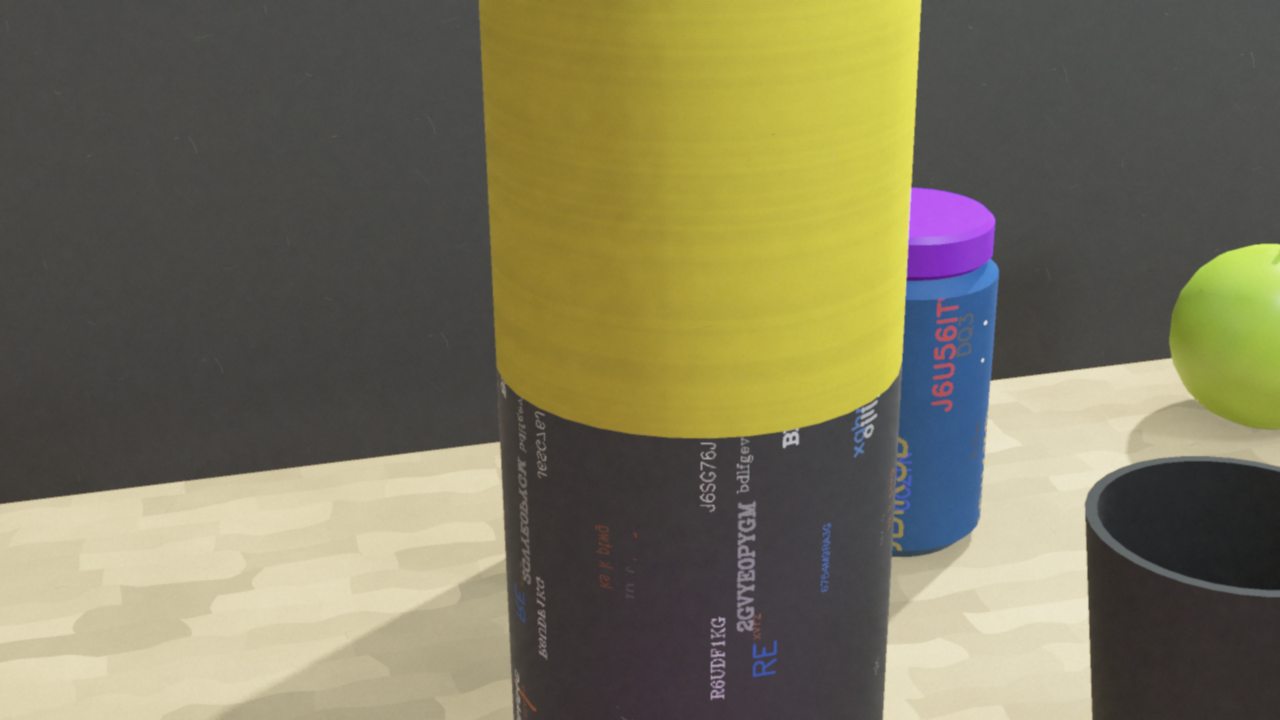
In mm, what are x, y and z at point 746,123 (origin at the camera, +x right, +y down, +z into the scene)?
(19, -43, 305)

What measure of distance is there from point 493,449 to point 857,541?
0.34 meters

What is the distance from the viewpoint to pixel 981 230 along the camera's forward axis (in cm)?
55.6

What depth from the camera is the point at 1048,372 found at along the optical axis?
0.87 metres

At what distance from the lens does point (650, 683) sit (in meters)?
0.35

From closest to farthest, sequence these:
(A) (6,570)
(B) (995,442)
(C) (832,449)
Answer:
1. (C) (832,449)
2. (A) (6,570)
3. (B) (995,442)

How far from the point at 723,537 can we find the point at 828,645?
0.04 meters

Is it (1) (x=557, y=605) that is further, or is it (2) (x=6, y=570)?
(2) (x=6, y=570)

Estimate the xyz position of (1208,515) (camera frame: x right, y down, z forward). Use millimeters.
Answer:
(154, 42, 459)

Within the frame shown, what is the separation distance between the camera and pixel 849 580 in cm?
35.6

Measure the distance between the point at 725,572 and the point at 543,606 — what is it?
0.04 meters

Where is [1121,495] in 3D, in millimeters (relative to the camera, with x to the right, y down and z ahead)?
(128, 36, 449)

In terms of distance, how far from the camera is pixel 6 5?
0.68 m

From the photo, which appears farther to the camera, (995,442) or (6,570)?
(995,442)

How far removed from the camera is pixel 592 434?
0.34m

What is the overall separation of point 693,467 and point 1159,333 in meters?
0.61

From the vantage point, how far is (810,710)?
36.1 cm

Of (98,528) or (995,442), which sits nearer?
(98,528)

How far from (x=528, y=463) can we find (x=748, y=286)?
66 mm

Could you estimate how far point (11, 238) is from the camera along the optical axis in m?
0.71

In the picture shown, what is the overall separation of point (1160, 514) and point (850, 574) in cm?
14.1

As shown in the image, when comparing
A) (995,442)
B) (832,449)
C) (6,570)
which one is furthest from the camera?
(995,442)

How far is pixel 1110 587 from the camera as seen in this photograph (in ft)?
1.37
